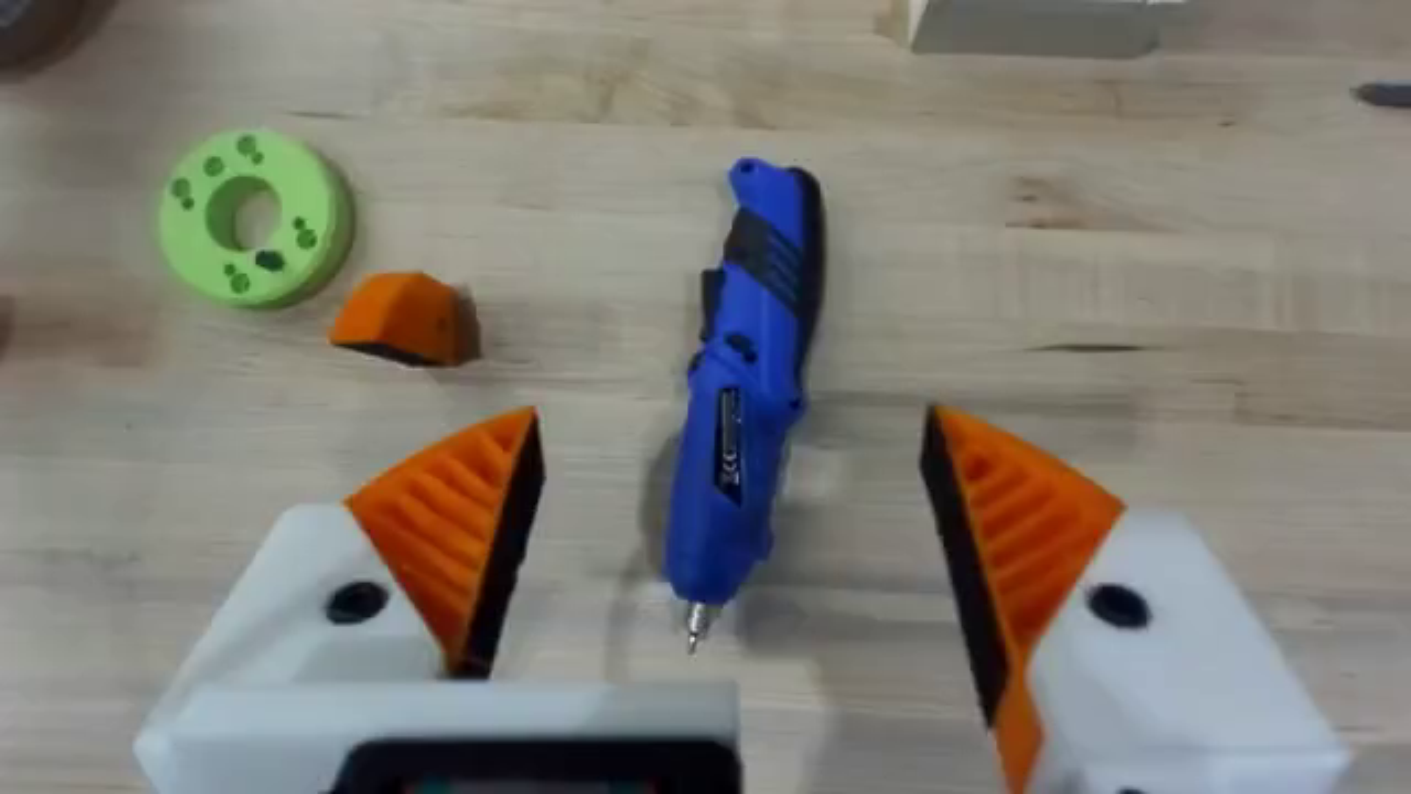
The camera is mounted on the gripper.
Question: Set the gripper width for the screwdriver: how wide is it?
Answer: roughly 2.0 in

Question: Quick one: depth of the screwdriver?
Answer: roughly 13.9 in

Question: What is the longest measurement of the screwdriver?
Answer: roughly 8.8 in

